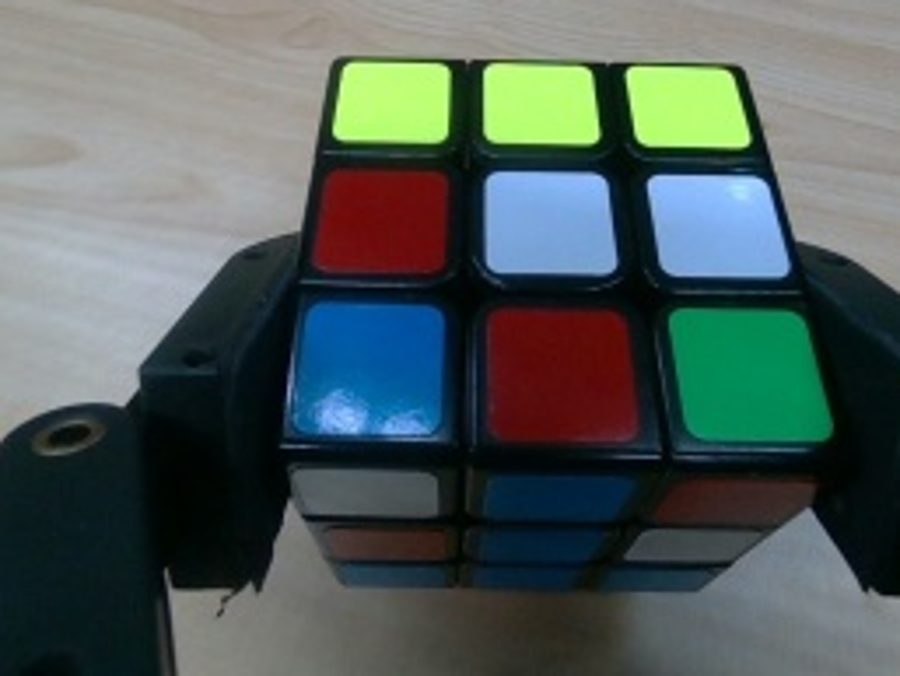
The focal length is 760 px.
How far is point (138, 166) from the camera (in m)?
0.185
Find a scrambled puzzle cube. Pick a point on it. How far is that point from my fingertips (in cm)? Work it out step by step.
Where the fingertips would meet: pixel (517, 299), depth ≈ 11.2 cm
Scrambled puzzle cube: pixel (558, 425), depth ≈ 7.1 cm
Ahead = object depth − fingertip depth = 7.1 − 11.2 = -4.1 cm
Right of the fingertips ≈ 0.1 cm
Down from the fingertips ≈ 0.9 cm
Straight-line distance = √(ahead² + right² + down²) = √((-4.1)² + 0.1² + 0.9²) = 4.2 cm
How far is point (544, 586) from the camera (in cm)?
10.1
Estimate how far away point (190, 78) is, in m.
0.202
